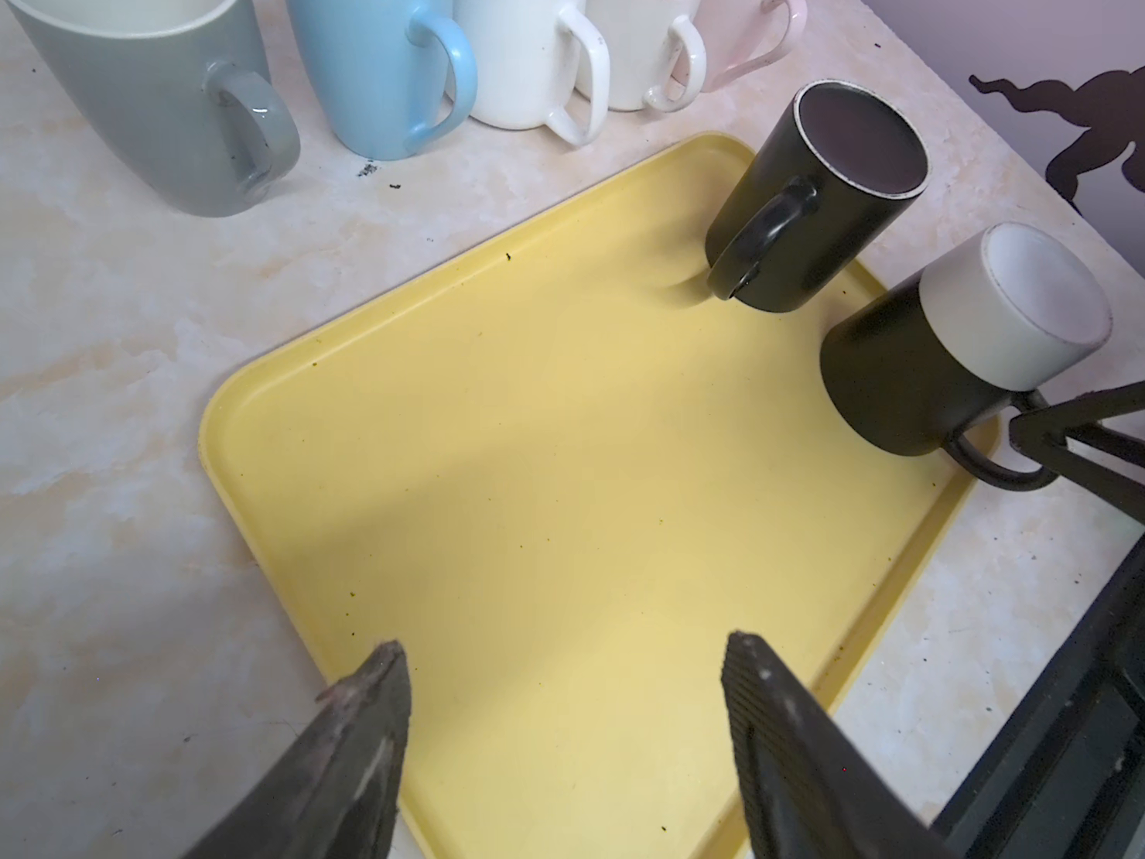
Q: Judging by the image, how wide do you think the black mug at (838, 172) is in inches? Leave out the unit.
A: 2.8
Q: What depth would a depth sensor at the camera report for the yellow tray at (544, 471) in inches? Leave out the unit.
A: 10.0
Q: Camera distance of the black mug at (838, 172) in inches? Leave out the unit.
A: 9.8
